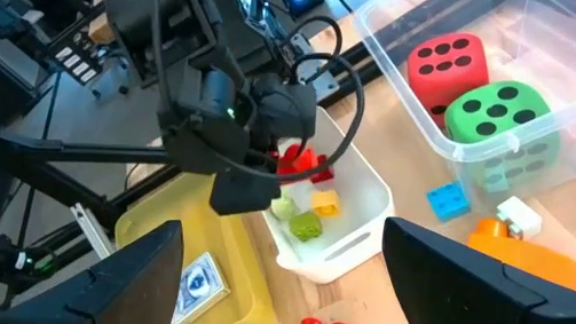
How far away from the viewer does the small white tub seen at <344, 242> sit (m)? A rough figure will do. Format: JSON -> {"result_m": 0.38}
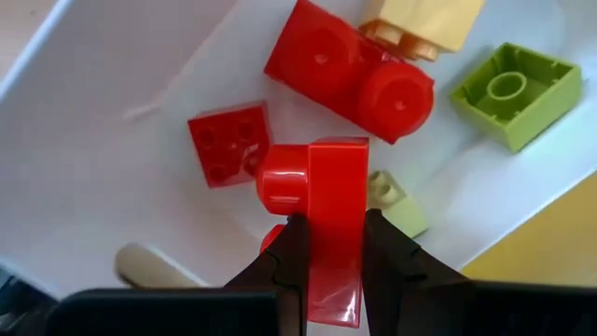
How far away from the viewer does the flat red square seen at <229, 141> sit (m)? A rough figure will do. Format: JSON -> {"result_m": 0.13}
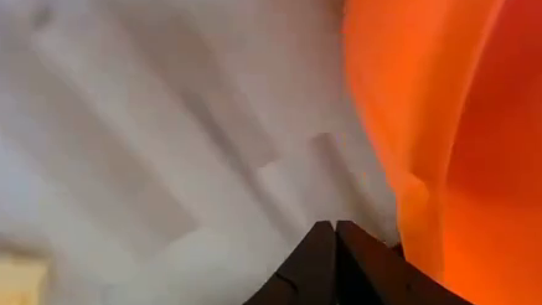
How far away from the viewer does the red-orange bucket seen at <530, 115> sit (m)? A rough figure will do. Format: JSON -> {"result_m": 0.21}
